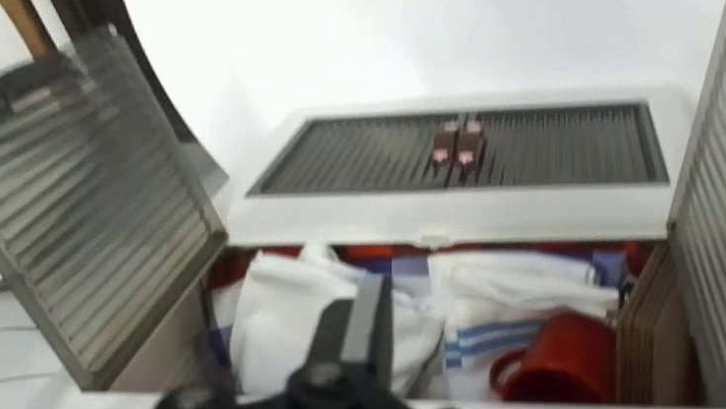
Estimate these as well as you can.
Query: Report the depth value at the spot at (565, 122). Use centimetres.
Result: 76.7 centimeters.
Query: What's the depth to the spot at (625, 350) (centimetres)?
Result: 48.0 centimeters.
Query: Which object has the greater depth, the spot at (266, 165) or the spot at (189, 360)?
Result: The spot at (266, 165).
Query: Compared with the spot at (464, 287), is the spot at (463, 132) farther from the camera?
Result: Yep.
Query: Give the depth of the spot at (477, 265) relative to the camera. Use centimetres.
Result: 58.7 centimeters.
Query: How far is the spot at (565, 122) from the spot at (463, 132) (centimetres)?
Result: 11.2 centimeters.
